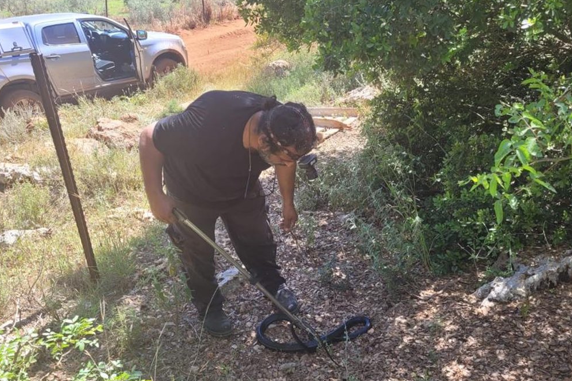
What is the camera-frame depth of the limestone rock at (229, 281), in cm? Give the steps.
Edge pixels: (219, 287), (241, 275)
Actual span parallel to the image plane ≈ 20.2 cm
Span in pixels = √((241 - 219)² + (287 - 275)²) = 25 px
Focal length ≈ 480 px
Depth = focal length × actual span / span in pixels = 480 × 20.2 / 25 = 387.8 cm
